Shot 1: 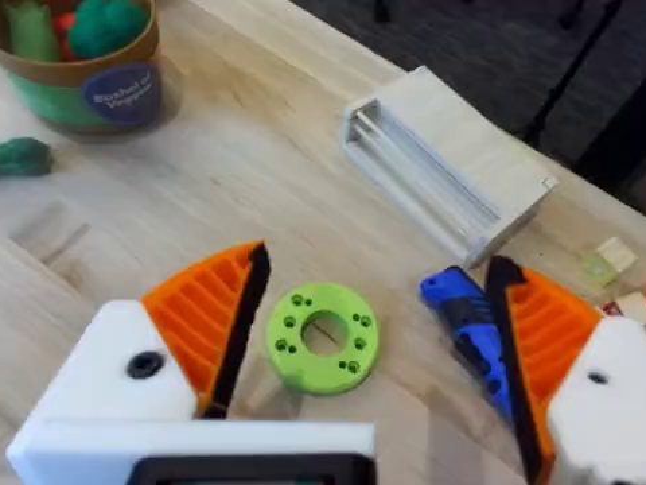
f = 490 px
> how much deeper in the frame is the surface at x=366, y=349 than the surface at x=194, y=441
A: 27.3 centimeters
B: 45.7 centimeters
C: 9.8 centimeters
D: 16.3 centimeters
A
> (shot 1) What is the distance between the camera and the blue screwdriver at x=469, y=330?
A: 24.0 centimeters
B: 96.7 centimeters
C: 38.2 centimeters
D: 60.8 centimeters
C
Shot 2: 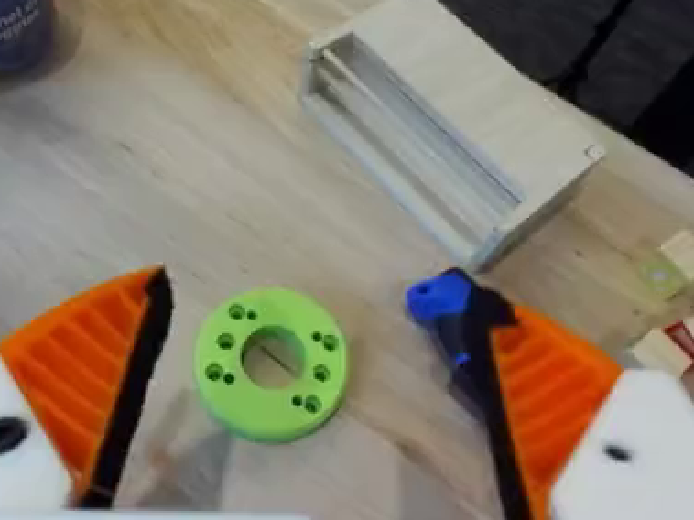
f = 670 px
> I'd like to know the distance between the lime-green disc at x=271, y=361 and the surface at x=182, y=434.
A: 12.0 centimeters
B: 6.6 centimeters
B
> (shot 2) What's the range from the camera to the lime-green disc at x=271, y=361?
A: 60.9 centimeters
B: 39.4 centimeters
B
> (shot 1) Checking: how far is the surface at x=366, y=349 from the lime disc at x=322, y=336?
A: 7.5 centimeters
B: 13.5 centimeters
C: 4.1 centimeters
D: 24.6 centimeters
C
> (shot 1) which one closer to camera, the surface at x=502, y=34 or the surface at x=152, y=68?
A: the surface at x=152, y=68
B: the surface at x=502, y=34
A
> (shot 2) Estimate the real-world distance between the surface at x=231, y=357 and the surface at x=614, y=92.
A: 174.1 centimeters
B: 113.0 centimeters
A
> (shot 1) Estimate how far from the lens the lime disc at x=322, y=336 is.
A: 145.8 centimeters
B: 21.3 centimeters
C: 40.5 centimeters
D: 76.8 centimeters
C
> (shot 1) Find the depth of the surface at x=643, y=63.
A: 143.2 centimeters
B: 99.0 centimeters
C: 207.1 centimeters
C
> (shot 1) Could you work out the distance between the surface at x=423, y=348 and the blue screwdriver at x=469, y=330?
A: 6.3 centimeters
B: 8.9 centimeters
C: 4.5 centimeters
C
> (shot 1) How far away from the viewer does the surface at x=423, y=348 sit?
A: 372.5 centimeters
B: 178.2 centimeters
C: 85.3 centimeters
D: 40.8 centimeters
D
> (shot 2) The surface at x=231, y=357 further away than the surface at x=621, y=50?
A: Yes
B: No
B
